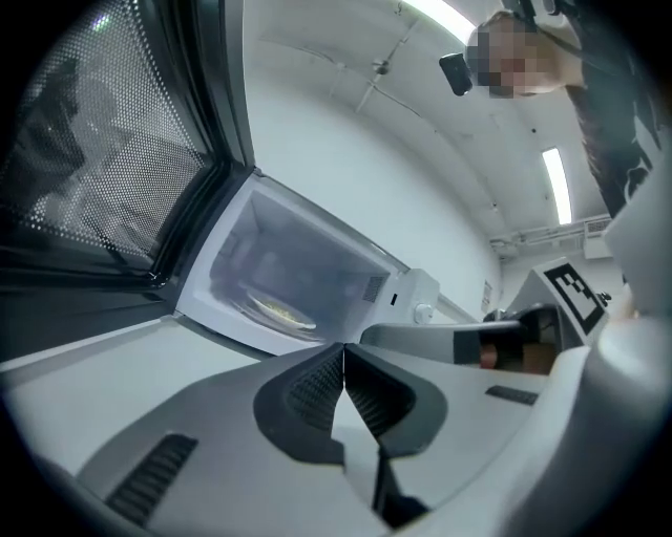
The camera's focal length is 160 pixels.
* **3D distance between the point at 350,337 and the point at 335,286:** 20.1 centimeters.
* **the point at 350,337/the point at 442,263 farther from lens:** The point at 442,263.
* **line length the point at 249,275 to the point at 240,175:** 31.8 centimeters.
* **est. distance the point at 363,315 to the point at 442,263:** 189.7 centimeters.
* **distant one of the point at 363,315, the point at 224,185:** The point at 363,315.
